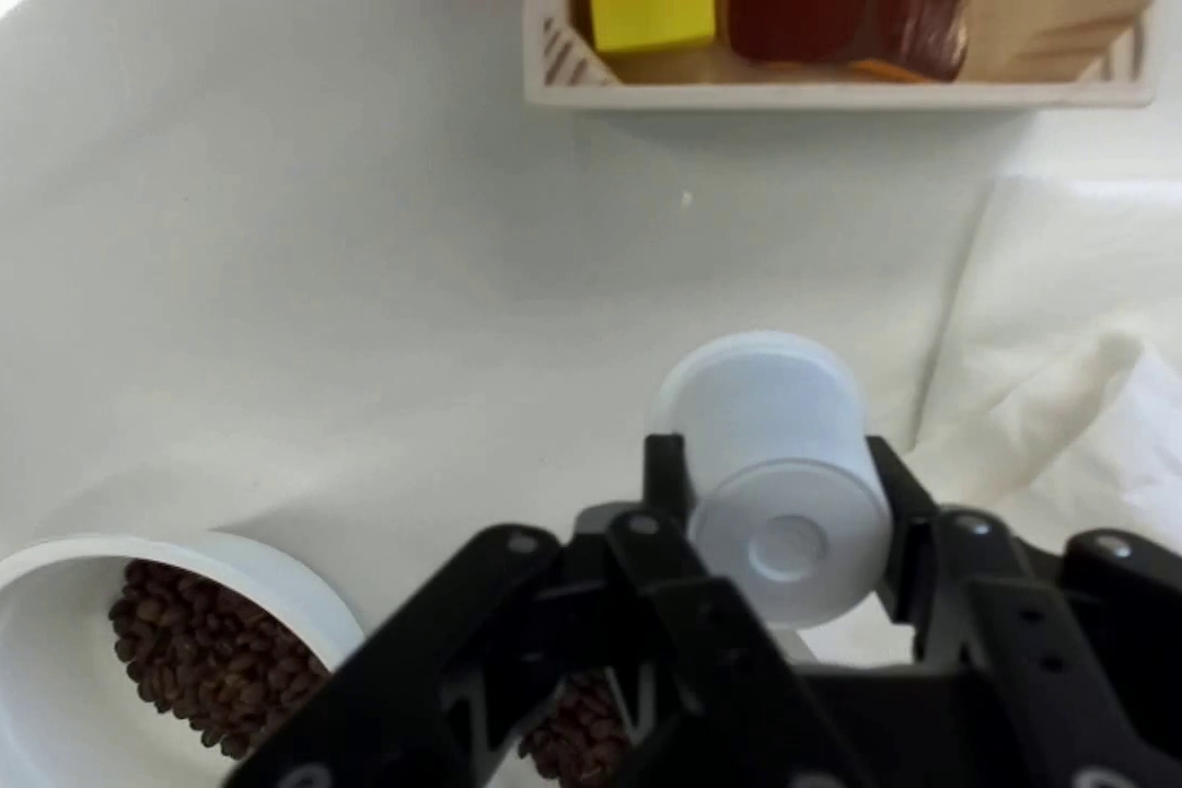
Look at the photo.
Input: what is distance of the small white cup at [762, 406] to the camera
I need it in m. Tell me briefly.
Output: The depth of the small white cup at [762, 406] is 0.149m.
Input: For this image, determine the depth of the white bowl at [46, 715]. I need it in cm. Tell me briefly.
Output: The camera sees the white bowl at [46, 715] at a depth of 29.6cm.
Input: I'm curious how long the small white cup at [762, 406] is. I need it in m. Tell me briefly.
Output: The longest visible dimension of the small white cup at [762, 406] is 0.062m.
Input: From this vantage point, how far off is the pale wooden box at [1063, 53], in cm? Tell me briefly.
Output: From where the picture was taken, the pale wooden box at [1063, 53] is about 18.4cm away.
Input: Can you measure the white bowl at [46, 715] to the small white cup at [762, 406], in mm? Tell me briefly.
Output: distance from the white bowl at [46, 715] to the small white cup at [762, 406] is roughly 301mm
